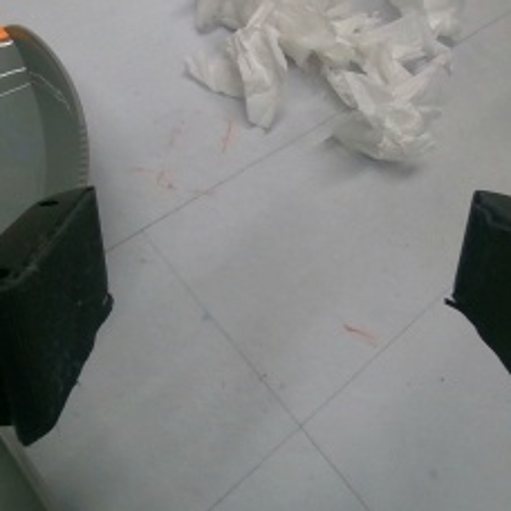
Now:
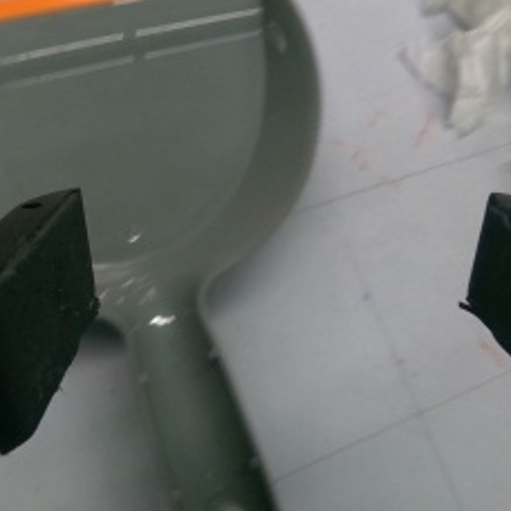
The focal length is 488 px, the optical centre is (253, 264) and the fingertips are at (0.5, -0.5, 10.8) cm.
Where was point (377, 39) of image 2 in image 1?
[159, 64]
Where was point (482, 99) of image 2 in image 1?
[273, 91]
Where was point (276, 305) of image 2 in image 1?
[105, 357]
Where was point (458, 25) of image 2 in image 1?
[235, 35]
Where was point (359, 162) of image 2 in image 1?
[166, 183]
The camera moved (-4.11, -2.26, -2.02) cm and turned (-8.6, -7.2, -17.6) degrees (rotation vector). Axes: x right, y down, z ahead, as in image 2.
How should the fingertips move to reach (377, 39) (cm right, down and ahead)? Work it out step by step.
Same point in image 1: (159, 64)
Lens distortion: small
With the camera's turn undone = (159, 64) rotated by (8.6, 7.2, 17.6) degrees = (296, -36)
Parallax in x = 296 − 377 = -81 px
Pixels from centre = 296 − 253 = 43 px
Depth = (focal length × move right − pixels from centre × move ahead) ÷ parallax = (488 × (-4.11) − 43 × (-2.02)) ÷ (-81) = (-2005.68 − (-86.86)) ÷ (-81) = -1918.82 ÷ (-81) = 23.7 cm
Right of the camera = (x − centre x) × depth ÷ focal length = (377 − 253) × 23.7 ÷ 488 = 6.0 cm
Down from the camera = (y − centre y) × depth ÷ focal length = (39 − 264) × 23.7 ÷ 488 = -10.9 cm
Offset = (right, down, depth) − fingertips = (6.0, -10.9, 23.7) − (0.5, -0.5, 10.8) = (5.5, -10.4, 12.9) cm
Between the fingers? no
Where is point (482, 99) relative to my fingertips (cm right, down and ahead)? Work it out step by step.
Same point in image 1: (273, 91)
Lens distortion: small
With the camera's turn undone = (273, 91) rotated by (8.6, 7.2, 17.6) degrees = (406, 25)
Parallax in x = 406 − 482 = -76 px
Pixels from centre = 406 − 253 = 153 px
Depth = (focal length × move right − pixels from centre × move ahead) ÷ parallax = (488 × (-4.11) − 153 × (-2.02)) ÷ (-76) = (-2005.68 − (-309.06)) ÷ (-76) = -1696.62 ÷ (-76) = 22.3 cm
Right of the camera = (x − centre x) × depth ÷ focal length = (482 − 253) × 22.3 ÷ 488 = 10.5 cm
Down from the camera = (y − centre y) × depth ÷ focal length = (99 − 264) × 22.3 ÷ 488 = -7.5 cm
Offset = (right, down, depth) − fingertips = (10.5, -7.5, 22.3) − (0.5, -0.5, 10.8) = (10.0, -7.0, 11.5) cm
Between the fingers? no
